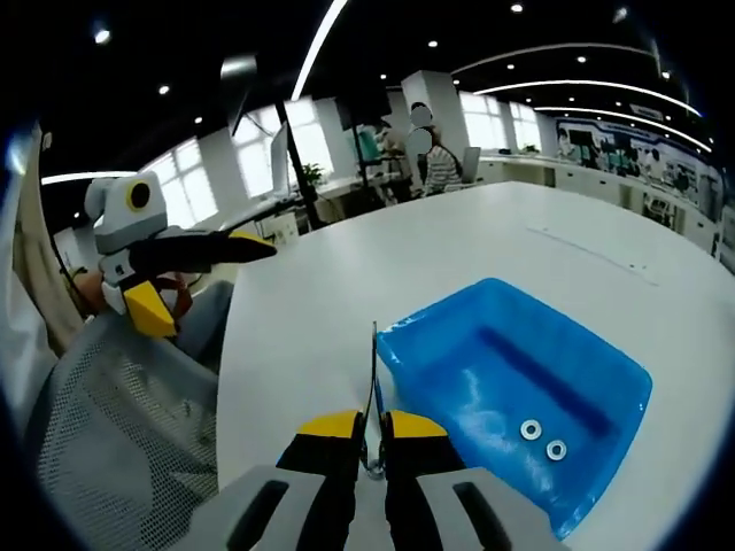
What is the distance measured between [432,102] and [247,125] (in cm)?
306.5

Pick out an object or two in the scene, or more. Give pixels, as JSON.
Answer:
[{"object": "mesh chair", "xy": [115, 436]}, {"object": "blue container", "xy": [580, 379]}]

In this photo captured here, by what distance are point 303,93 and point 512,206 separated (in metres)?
4.476

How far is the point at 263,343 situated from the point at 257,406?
9.6 centimetres

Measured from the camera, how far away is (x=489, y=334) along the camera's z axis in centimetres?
19.8

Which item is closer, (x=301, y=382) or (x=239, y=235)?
(x=239, y=235)

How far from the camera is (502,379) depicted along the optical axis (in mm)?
161

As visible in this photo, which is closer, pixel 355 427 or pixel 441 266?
pixel 355 427

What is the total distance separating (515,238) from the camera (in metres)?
0.374

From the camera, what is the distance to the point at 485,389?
0.158 m

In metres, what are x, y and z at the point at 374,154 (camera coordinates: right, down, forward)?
(0.035, -1.051, 1.601)

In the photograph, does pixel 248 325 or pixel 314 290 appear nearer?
pixel 248 325

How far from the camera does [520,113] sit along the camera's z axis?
404.8 cm

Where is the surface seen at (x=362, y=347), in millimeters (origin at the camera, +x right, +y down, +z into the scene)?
(-8, 52, 234)

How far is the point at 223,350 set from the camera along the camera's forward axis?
27.3cm

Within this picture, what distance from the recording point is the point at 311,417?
0.174m

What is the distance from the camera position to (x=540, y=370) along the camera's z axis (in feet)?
0.496

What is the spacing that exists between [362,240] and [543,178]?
3.709m
